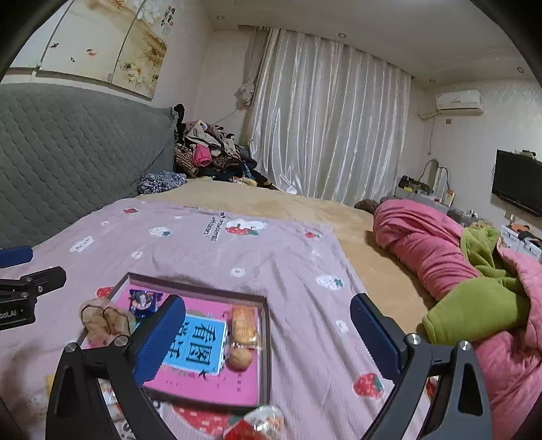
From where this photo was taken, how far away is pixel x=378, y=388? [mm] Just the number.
233
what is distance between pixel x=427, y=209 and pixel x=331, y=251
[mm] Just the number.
466
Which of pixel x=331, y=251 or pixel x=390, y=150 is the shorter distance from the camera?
pixel x=331, y=251
